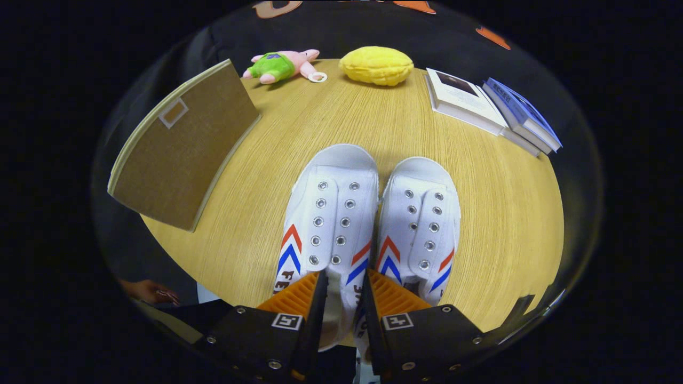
> Compute the depth of the spot at (382,297) in camera coordinates. Round it.
Its depth is about 0.10 meters.
> Check if the spot at (248,195) is closer to camera than the spot at (438,121).
Yes
> Is the spot at (223,290) farther from the camera than the spot at (355,295)?
Yes
> Camera-to-spot at (485,151) range? Round it.
The depth is 0.22 meters.
> Distance between the spot at (223,290) and the spot at (248,195) please
Round it.
Just about 0.16 meters.
> Depth of the spot at (245,243) from the viewer? Round it.
Roughly 0.18 meters from the viewpoint.
> Compute the norm of the vector from the spot at (382,297) to the spot at (355,295). Round it.
Around 0.04 meters.
